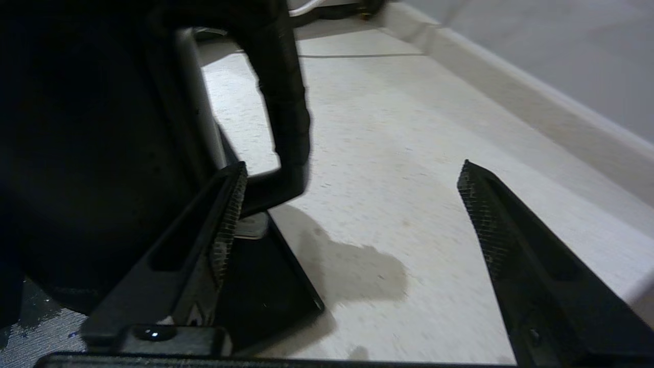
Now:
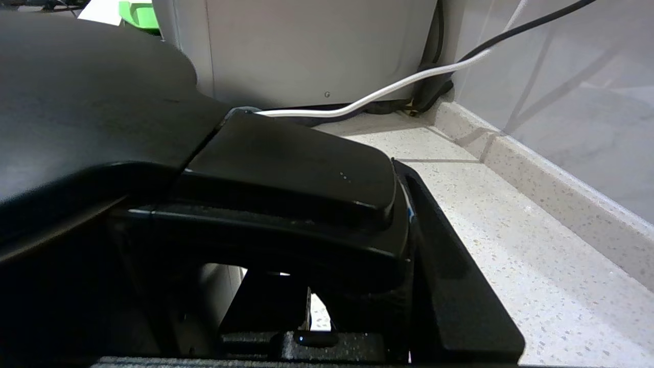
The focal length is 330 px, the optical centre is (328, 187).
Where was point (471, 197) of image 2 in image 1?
[415, 81]
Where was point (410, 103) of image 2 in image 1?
[361, 6]
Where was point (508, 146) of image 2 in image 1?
[444, 36]
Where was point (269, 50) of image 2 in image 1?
out of view
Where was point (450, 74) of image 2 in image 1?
out of view
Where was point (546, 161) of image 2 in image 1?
[475, 45]
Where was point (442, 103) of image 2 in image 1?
[390, 4]
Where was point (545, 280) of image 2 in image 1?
[469, 132]
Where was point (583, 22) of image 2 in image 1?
out of view
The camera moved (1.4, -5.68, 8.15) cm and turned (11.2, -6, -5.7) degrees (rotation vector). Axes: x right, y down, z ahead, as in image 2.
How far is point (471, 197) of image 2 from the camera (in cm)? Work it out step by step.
In image 1: (415, 81)
Lens distortion: small
Without the rotation = (415, 81) rotated by (-11.2, 6, 5.7) degrees = (456, 157)
Shift in y = 157 - 197 = -40 px
Pixels from centre = 157 - 187 = -30 px
Depth = (focal length * move down - pixels from centre * move ahead) / shift = (330 * (-5.68) - (-30) * 8.15) / (-40) = (-1874.4 - (-244.5)) / (-40) = -1629.9 / (-40) = 40.7 cm
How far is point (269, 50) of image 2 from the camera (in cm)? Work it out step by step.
In image 1: out of view, so can't triangulate
Depth by eye: about 41.5 cm
